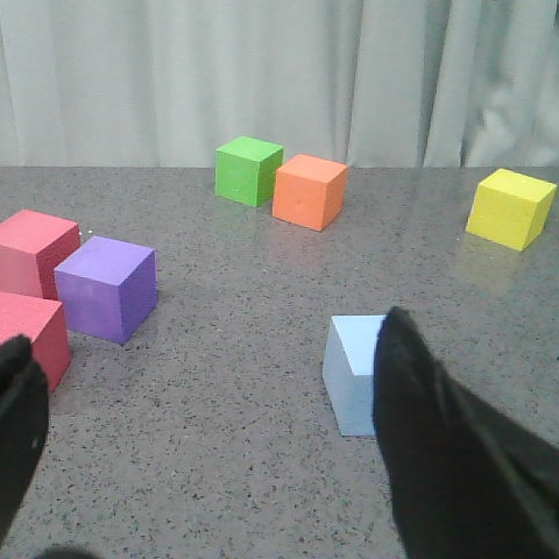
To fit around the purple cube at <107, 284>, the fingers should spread 3.7 in.
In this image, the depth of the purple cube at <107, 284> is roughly 17.4 in.
